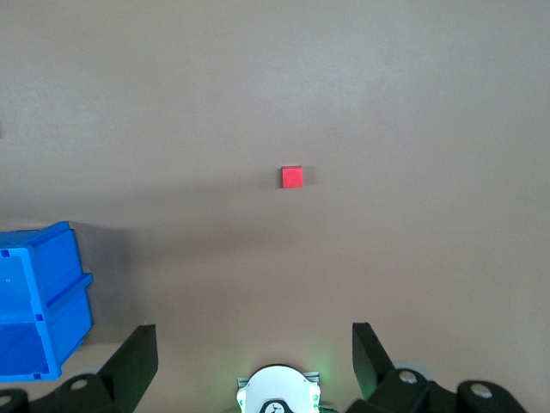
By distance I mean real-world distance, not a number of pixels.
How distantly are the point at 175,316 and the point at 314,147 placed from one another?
1.515 feet

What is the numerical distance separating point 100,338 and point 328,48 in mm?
764

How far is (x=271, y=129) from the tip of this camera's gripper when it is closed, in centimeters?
49.5

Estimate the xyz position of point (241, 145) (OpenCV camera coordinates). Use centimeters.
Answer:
(-6.6, -11.6, 62.4)

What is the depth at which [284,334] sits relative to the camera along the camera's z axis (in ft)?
2.37

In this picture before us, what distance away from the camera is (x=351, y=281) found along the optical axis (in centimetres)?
68.8

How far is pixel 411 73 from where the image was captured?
0.58 metres

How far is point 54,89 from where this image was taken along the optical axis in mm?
605

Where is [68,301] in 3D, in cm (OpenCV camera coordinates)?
(-39.8, 17.9, 62.8)

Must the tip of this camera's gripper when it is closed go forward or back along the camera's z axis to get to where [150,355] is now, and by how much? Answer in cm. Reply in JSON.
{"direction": "back", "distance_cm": 2.0}

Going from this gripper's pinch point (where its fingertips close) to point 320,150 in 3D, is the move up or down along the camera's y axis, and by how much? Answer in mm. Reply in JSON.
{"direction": "up", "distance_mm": 167}

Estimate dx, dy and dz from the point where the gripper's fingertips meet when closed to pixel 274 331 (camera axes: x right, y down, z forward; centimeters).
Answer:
(0.5, 20.9, 55.9)

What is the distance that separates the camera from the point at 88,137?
626 millimetres

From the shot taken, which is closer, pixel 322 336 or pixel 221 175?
pixel 221 175

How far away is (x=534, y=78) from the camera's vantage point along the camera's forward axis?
0.58 meters

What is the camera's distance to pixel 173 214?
2.166 ft

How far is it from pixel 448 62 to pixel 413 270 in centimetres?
39.7

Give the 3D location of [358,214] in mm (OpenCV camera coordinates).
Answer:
(160, 13, 652)

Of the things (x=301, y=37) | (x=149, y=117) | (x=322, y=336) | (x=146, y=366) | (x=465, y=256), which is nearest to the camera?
(x=146, y=366)

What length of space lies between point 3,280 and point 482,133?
39.41 inches

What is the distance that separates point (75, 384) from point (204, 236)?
0.57 meters

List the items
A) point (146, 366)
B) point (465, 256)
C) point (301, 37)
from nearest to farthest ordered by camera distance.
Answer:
point (146, 366), point (301, 37), point (465, 256)

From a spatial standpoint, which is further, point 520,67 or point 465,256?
point 465,256

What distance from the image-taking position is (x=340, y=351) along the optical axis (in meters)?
0.73

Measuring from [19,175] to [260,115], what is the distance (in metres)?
0.49

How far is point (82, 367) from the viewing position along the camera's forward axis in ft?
2.49

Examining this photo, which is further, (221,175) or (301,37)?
(221,175)
